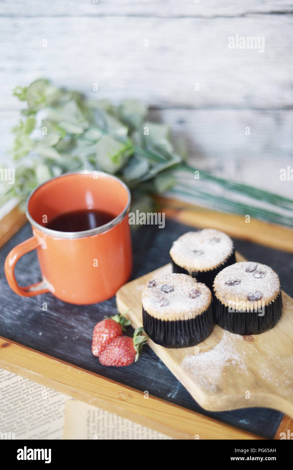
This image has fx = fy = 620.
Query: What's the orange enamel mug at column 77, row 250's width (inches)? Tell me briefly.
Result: Close to 3.3 in.
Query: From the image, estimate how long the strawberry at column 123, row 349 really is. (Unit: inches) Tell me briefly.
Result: Somewhere around 1.6 in.
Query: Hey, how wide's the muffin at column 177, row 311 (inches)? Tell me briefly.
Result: I'd estimate 2.2 in.
